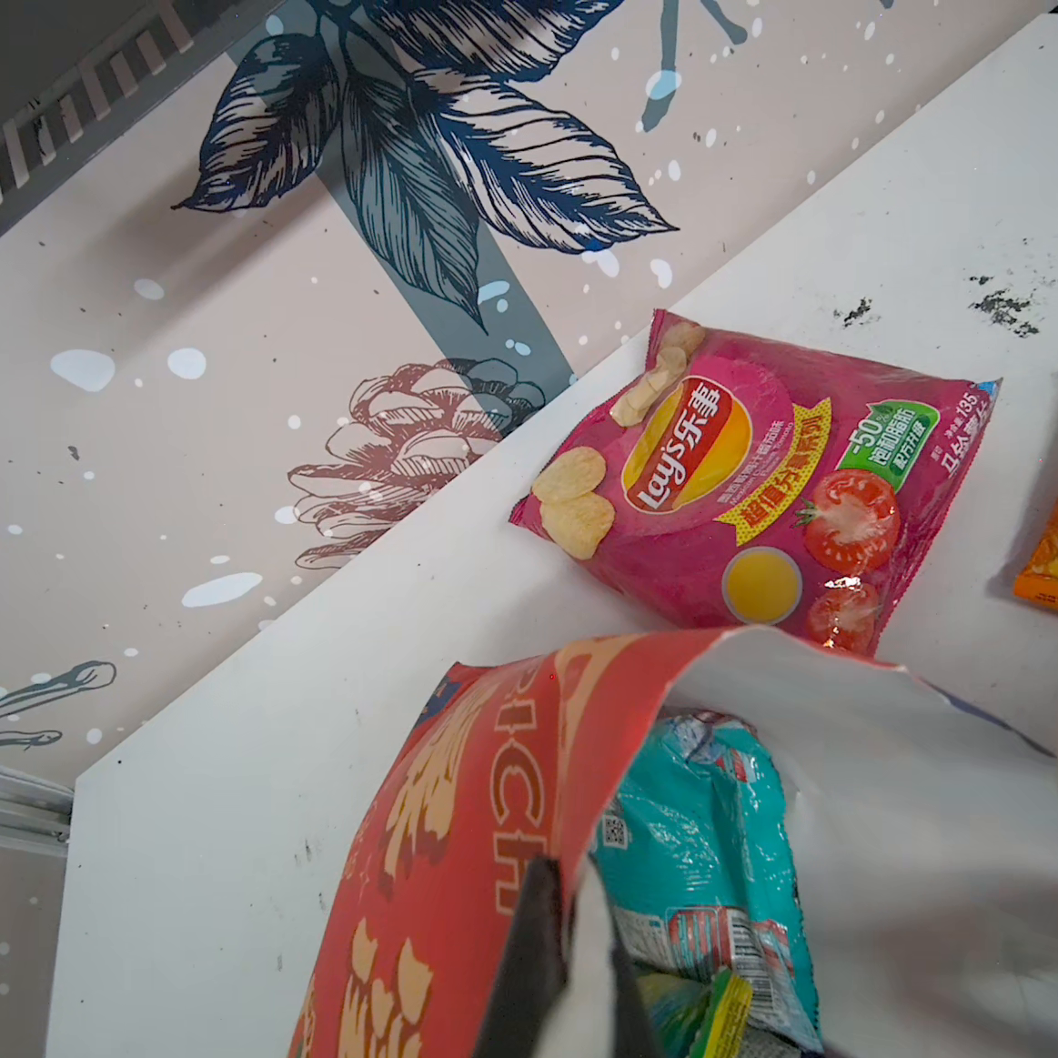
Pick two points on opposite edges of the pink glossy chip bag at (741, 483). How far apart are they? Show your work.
True size ≈ 24.3 cm
Endpoints: (563, 445), (939, 525)
Size in pixels = √((939 − 563)² + (525 − 445)²) = 384 px
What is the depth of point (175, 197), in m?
0.39
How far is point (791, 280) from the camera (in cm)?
51.2
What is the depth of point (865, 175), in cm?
53.9
